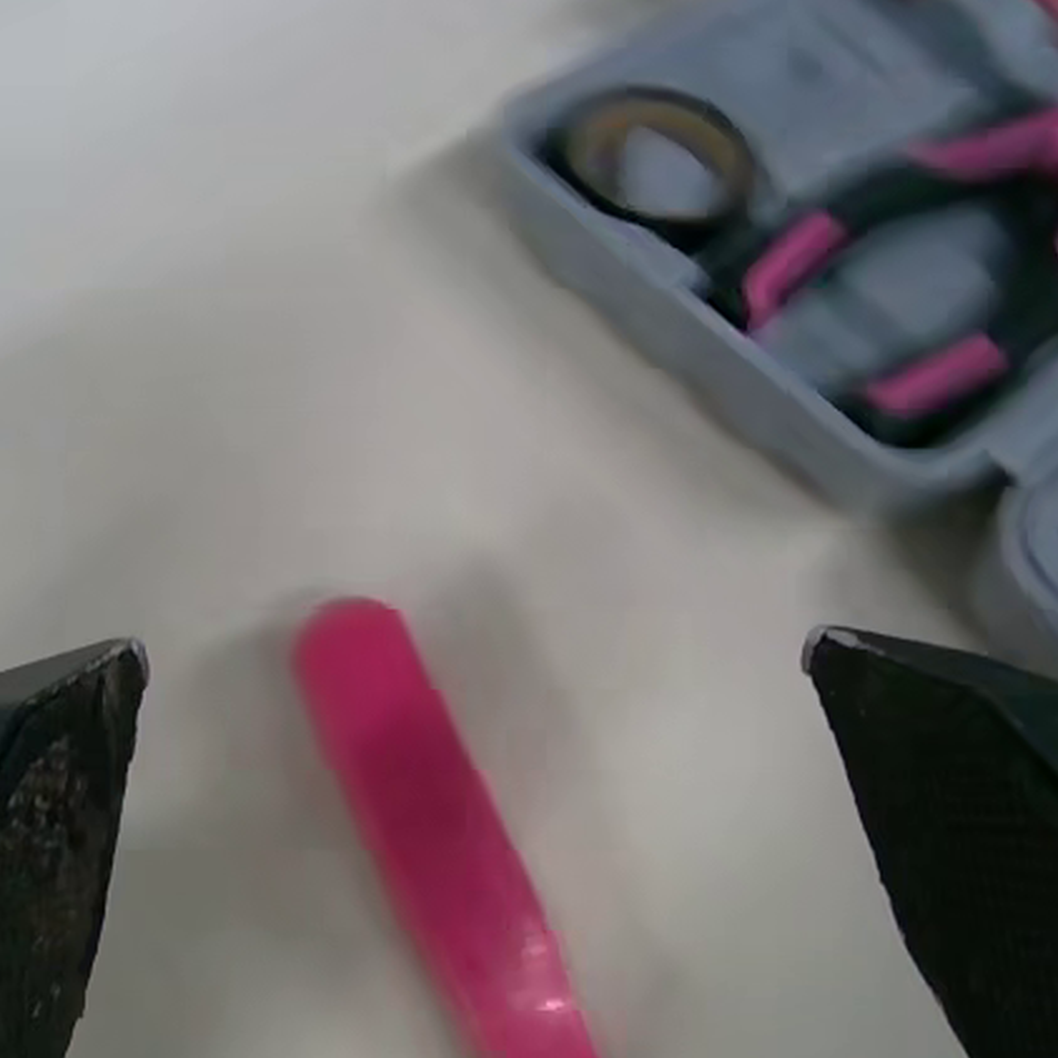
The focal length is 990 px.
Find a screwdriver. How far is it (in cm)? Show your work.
Location: (450, 931)
Edges: (397, 915), (520, 857)
Apparent span = √((520 − 397)² + (915 − 857)²) = 136 px
True span ≈ 1.9 cm
Depth = focal length × true span / apparent span = 990 × 1.9 / 136 = 13.8 cm
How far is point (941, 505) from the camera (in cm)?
17.1
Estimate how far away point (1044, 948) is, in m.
0.067
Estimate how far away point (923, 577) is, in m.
0.169
